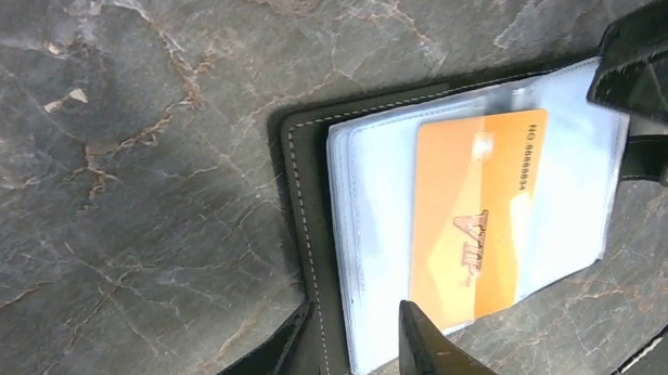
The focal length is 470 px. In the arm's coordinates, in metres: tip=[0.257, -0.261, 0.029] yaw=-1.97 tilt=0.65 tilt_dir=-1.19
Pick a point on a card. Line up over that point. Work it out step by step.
Card: pixel (478, 153)
Spot straight below the gripper: (341, 295)
Gap right in the picture ≈ 0.053 m
Gap up in the picture ≈ 0.043 m
Picture right, in the arm's axes = (cos(yaw), sin(yaw)) = (cos(-1.97), sin(-1.97)) = (-0.389, -0.921)
Picture up, in the arm's axes = (-sin(yaw), cos(yaw)) = (0.921, -0.389)
Move = gap right * picture right + gap up * picture up = 0.053 * (-0.389, -0.921) + 0.043 * (0.921, -0.389) = (0.019, -0.066) m
Goal = tip + move = (0.257, -0.261) + (0.019, -0.066) = (0.276, -0.327) m
Distance to move = sqrt(0.019^2 + (-0.066)^2) = 0.069 m
Lined up before moving (within 0.02 m)? 0.069 >= 0.02, so no
